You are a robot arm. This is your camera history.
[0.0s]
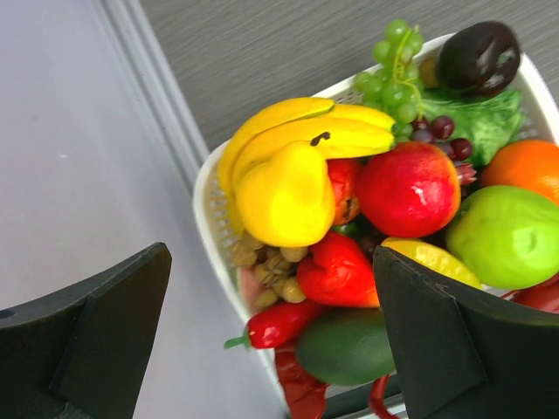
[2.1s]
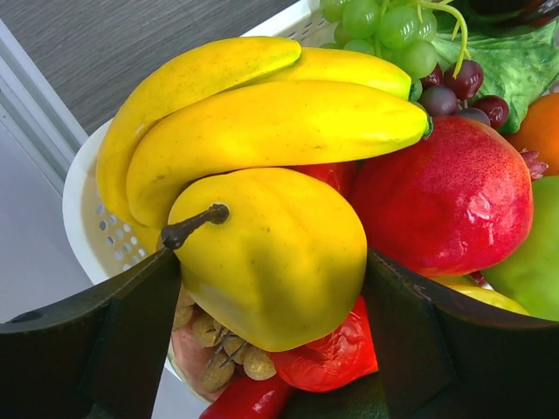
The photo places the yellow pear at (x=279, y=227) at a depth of 114 mm.
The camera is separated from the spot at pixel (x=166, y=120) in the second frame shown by 146 mm.
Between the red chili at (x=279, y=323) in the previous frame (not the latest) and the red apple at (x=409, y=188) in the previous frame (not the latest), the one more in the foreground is the red apple.
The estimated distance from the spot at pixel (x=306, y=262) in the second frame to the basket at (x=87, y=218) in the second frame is 165 mm.
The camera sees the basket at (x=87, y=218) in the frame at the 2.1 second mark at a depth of 215 mm.
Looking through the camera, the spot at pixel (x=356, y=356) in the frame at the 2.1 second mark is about 162 mm away.
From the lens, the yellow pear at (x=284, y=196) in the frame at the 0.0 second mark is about 228 mm away.
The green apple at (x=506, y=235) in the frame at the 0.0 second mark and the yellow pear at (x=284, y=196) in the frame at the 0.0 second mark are 158 mm apart.
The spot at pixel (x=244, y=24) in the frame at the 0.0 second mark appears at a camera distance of 423 mm.
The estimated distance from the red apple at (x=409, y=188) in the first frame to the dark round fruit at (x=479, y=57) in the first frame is 131 mm.
